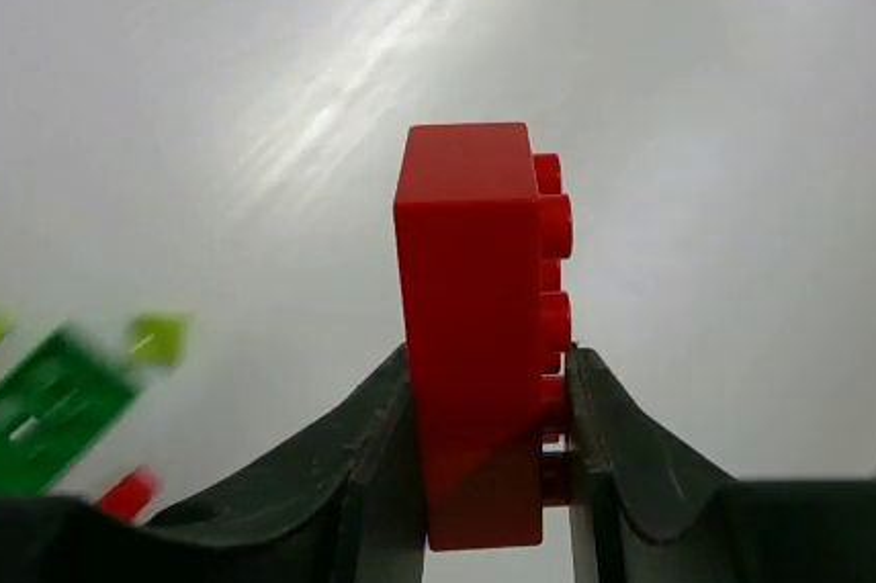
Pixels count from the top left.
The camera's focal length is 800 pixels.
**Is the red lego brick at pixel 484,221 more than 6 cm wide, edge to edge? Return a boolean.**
False

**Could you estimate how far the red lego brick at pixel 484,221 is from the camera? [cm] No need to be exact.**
~11 cm

